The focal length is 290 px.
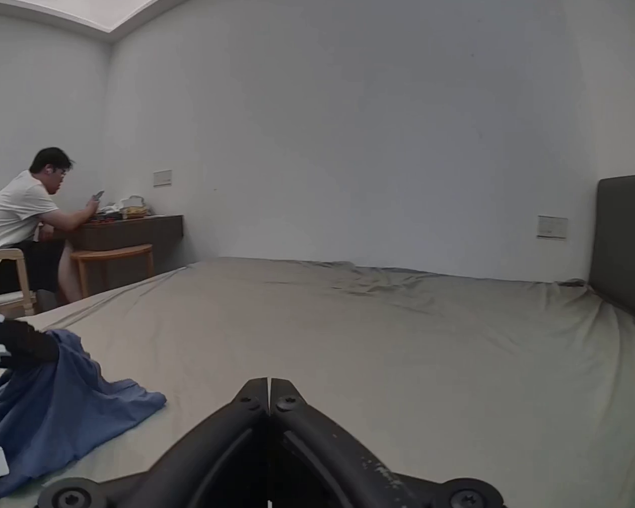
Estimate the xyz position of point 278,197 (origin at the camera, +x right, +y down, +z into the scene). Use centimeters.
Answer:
(-19.2, -28.8, 141.5)

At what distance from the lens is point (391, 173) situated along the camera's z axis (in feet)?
4.09

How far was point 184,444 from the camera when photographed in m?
0.06

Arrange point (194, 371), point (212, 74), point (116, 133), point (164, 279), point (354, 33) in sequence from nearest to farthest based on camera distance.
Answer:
point (194, 371) < point (164, 279) < point (354, 33) < point (212, 74) < point (116, 133)

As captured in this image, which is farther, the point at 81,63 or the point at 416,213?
the point at 81,63

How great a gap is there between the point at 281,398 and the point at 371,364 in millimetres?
494

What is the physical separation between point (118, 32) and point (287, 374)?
9.099ft

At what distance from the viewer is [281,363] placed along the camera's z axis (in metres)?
0.53

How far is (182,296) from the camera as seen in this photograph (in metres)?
0.87

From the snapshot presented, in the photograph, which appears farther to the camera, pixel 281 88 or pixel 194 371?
pixel 281 88

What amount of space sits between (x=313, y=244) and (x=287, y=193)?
28.6cm

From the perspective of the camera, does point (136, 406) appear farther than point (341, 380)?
No

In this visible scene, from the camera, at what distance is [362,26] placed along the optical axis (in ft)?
3.73

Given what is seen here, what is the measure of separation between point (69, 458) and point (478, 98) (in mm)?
1673

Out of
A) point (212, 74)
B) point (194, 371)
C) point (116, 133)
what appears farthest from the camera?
point (116, 133)

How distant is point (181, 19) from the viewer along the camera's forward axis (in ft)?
4.53

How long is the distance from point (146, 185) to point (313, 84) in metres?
1.27

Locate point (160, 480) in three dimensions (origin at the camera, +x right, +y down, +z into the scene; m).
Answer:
(-0.033, 0.051, 0.044)

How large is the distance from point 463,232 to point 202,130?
4.878 feet

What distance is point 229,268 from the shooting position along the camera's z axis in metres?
1.29

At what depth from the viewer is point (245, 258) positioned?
59.57 inches

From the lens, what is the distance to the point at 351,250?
1.36 m

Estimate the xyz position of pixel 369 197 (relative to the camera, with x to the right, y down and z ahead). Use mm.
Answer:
(242, -260, 1292)
